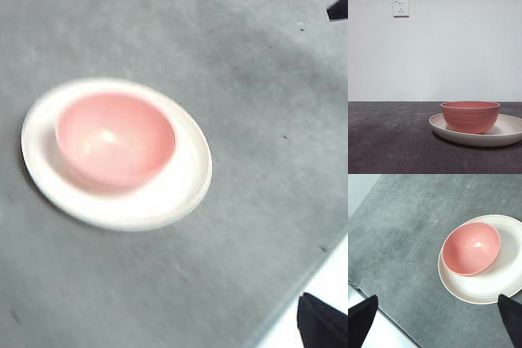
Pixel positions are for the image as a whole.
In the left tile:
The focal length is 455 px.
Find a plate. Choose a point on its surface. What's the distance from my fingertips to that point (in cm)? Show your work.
Where the fingertips would meet: at (144, 308), depth: about 12.3 cm
Plate: at (188, 179), depth: about 50.5 cm
Ahead = object depth - fingertip depth = 50.5 - 12.3 = 38.2 cm
Right of the fingertips: about 5.2 cm
Down from the fingertips: about -5.1 cm
Distance = sqrt(ahead^2 + right^2 + down^2) = sqrt(38.2^2 + 5.2^2 + (-5.1)^2) = 38.9 cm
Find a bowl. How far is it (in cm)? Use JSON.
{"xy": [115, 138], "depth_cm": 50.7}
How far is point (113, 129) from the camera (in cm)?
50.2
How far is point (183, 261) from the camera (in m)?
0.444
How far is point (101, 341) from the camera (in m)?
0.382
